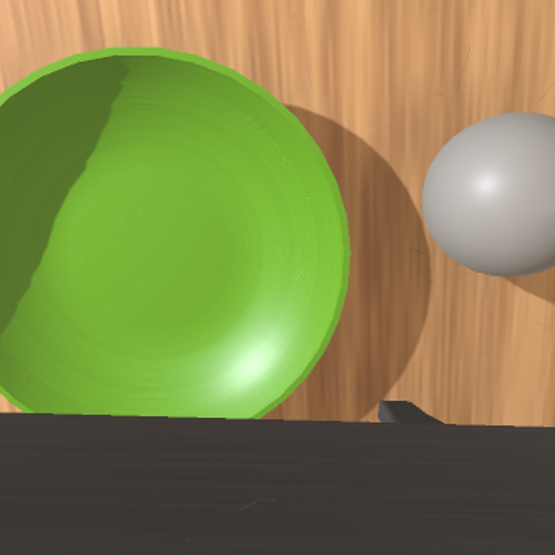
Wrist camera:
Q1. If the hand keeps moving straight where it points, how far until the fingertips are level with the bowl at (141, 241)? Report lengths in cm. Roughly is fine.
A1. About 13 cm.

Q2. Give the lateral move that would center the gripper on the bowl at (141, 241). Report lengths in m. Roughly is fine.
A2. Left: 0.02 m.

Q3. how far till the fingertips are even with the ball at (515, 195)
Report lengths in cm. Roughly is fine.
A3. About 8 cm.

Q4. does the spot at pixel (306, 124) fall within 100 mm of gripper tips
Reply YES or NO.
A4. NO.

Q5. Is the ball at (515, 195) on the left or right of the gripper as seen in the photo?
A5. Right.

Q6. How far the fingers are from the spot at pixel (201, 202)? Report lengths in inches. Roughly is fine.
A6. About 5 in.

